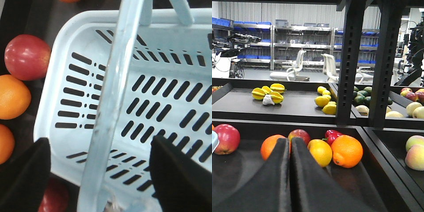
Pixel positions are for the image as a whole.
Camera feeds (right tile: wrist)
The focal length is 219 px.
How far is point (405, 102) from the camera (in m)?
1.37
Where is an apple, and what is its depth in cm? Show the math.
Pixel: (226, 138)
Opposite edges: (226, 124), (228, 154)
Size in the image = √((228 − 226)² + (154 − 124)²) = 30 px
Physical size ≈ 9.4 cm
Distance = focal length × physical size / size in the image = 219 × 9.4 / 30 = 68.6 cm
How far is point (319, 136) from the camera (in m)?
0.82
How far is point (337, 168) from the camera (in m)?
0.67
